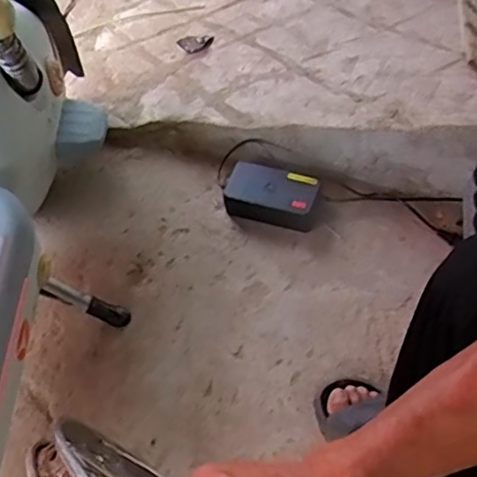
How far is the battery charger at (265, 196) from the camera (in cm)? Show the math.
Edge pixels: (224, 185), (318, 207)
Real size ≈ 17.4 cm
Size in pixels = √((318 - 224)² + (207 - 185)²) = 97 px
Focal length ≈ 600 px
Distance = focal length · real size / size in pixels = 600 · 17.4 / 97 = 107.6 cm
